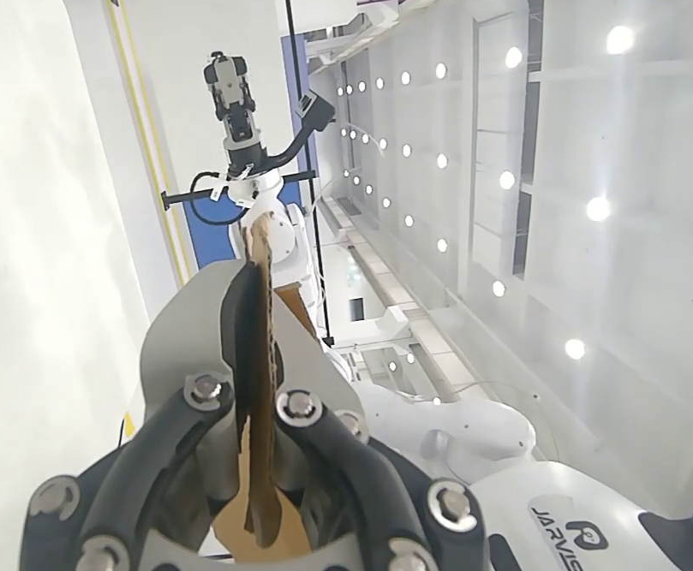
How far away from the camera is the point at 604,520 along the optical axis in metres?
0.435

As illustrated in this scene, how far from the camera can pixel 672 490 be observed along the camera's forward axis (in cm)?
405.5

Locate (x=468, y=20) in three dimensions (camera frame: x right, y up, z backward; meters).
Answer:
(1.503, 3.298, -5.458)

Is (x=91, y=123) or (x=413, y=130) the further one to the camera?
(x=413, y=130)

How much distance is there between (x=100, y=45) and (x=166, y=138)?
2.482 feet

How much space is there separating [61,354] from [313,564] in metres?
0.476

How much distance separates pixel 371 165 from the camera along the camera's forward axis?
787.3 cm

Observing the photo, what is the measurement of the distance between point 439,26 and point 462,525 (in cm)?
703.5

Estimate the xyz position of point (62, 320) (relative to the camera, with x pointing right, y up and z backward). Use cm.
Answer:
(-33.0, -4.1, -42.3)

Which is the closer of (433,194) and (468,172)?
(468,172)

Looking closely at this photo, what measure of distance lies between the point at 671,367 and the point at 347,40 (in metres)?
5.825

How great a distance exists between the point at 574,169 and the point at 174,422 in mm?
5186

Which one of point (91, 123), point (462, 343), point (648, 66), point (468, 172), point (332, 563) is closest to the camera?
point (332, 563)

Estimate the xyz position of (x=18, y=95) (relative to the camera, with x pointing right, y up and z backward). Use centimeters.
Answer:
(-35.4, 21.3, -38.1)

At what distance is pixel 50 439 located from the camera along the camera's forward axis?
0.370m

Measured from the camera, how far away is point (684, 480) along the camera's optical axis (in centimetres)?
396.0

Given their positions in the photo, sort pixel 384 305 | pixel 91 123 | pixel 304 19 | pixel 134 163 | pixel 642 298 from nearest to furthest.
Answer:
pixel 91 123
pixel 134 163
pixel 642 298
pixel 304 19
pixel 384 305

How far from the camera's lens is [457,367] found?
6.311 metres

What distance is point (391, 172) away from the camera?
304.30 inches

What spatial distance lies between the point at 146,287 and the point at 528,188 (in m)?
4.541

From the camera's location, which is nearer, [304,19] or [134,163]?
[134,163]

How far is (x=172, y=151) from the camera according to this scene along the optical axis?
285.9 centimetres

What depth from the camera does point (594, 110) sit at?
4.263m
